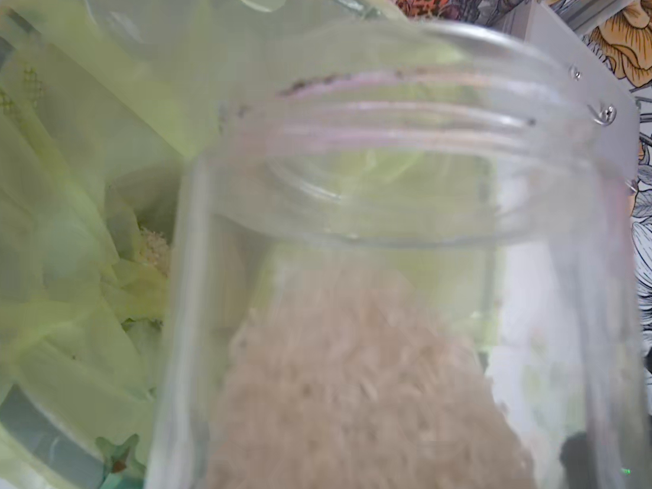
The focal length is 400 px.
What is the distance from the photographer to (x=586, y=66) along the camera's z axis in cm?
49.0

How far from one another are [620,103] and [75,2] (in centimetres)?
64.0

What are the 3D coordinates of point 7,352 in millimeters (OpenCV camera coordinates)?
(-92, 30, 140)

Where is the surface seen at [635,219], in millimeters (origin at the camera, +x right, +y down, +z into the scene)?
(529, -40, 590)

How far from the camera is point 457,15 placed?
57.4 centimetres

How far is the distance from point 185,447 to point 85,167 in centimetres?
16.6

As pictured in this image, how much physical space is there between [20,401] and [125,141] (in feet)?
0.362

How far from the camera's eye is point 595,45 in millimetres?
614

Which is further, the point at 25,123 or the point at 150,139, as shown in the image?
the point at 150,139

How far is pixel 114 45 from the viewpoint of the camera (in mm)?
166

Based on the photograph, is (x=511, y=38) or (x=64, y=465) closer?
(x=64, y=465)

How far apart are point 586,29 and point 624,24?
2.42 inches

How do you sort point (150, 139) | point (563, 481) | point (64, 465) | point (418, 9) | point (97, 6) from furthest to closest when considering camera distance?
point (418, 9), point (150, 139), point (97, 6), point (64, 465), point (563, 481)

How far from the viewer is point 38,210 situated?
7.27 inches

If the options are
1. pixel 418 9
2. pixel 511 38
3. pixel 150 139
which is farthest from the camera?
pixel 418 9

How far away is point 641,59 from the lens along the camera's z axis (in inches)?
21.72

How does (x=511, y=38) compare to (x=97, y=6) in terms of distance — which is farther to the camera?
(x=511, y=38)

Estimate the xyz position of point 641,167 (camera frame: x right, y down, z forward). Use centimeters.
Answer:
(52.5, -12.1, 57.1)

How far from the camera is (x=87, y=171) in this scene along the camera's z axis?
0.203 meters

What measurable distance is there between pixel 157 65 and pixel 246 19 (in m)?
0.047

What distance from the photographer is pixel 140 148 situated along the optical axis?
21.3 centimetres

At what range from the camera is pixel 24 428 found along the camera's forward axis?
0.443 feet

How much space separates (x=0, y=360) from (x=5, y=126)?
7.6cm
